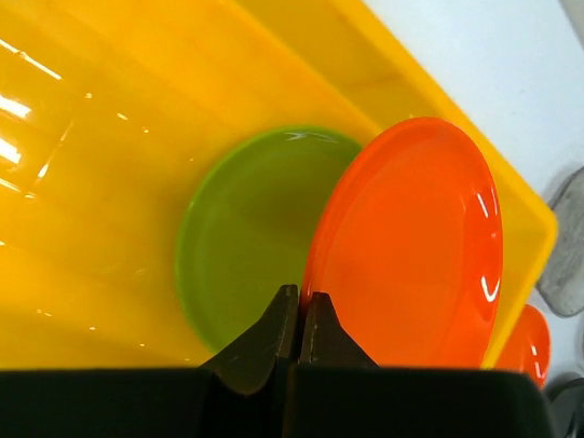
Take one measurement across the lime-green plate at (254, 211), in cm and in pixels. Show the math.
Real size ≈ 13.4 cm
Edge pixels: (202, 339), (297, 126)
Size in the image = √((297 - 202)² + (339 - 126)²) = 233 px
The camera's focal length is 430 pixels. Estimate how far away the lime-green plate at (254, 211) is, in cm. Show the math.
Depth = focal length · real size / size in the image = 430 · 13.4 / 233 = 24.7 cm
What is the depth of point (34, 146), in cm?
18.6
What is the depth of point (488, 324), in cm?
23.7
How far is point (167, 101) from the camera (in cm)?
21.0
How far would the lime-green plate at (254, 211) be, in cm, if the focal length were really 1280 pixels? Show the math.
Depth = focal length · real size / size in the image = 1280 · 13.4 / 233 = 73.6 cm
